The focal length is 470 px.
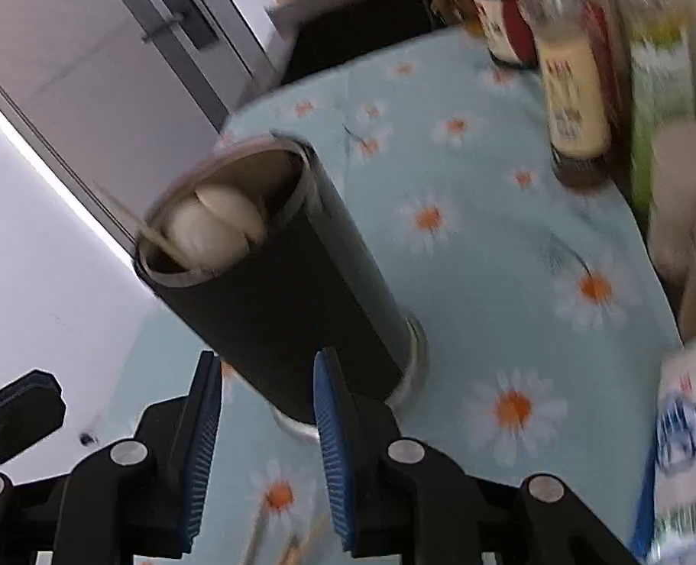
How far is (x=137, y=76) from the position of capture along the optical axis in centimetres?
119.2

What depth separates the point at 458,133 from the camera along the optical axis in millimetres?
453

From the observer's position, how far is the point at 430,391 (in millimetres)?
295

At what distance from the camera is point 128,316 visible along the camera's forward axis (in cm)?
176.4

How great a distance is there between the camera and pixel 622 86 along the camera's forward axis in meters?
0.275

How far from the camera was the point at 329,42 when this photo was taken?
100.8 cm

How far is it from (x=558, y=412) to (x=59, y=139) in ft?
5.436

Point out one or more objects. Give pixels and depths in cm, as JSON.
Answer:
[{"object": "spoons", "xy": [208, 225], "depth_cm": 24.4}]

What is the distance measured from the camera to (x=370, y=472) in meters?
0.080

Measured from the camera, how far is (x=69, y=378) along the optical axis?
1448 millimetres

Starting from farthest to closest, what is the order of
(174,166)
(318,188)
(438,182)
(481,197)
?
(174,166) > (438,182) > (481,197) > (318,188)

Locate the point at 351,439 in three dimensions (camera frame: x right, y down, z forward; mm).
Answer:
(2, 31, 90)

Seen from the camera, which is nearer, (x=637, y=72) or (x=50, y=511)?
(x=50, y=511)

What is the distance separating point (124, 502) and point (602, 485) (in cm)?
24.0

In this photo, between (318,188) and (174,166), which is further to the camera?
(174,166)

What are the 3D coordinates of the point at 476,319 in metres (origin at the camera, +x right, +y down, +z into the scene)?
(0.089, 0.026, 0.314)

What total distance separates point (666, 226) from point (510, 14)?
0.311m

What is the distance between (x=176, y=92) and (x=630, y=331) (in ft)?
4.374
